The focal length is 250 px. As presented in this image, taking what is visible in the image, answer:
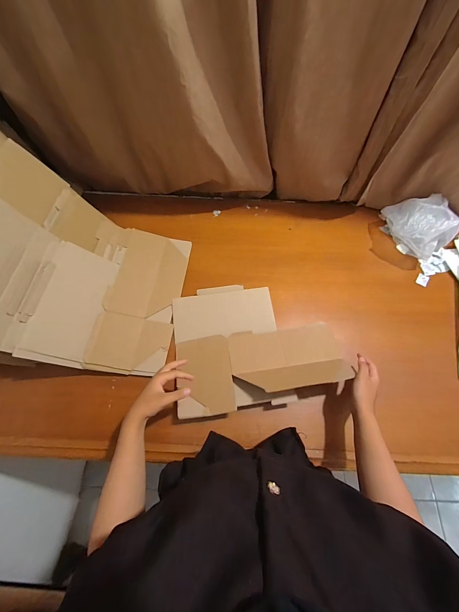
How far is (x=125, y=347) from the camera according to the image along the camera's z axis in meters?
0.619

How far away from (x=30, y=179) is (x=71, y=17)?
1.019 ft

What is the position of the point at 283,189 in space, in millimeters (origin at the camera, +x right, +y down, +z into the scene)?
(168, -365, 792)

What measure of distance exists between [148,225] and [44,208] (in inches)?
10.05

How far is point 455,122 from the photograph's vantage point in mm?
569

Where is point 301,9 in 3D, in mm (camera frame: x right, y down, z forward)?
(118, -485, 412)

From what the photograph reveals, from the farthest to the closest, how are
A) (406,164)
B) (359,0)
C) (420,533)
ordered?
(406,164) > (359,0) > (420,533)

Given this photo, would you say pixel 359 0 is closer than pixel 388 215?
Yes

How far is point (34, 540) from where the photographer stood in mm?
678

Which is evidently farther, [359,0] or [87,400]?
[87,400]

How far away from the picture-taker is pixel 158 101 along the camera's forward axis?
53.9 centimetres

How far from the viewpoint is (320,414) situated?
22.59 inches

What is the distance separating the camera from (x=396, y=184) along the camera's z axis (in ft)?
2.422

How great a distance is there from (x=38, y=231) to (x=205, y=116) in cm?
45.0

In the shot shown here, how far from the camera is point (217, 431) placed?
0.581 meters

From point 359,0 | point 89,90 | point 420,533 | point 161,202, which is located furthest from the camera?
point 161,202

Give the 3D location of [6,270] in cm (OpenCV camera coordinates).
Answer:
(-44.4, -7.1, 50.2)

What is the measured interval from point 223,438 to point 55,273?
0.527 m

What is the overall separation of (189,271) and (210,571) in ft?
2.030

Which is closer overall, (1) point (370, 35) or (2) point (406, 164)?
(1) point (370, 35)

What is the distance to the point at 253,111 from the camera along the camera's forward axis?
0.565 meters

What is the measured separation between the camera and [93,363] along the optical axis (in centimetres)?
58.7

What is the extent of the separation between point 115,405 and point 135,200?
0.621 meters
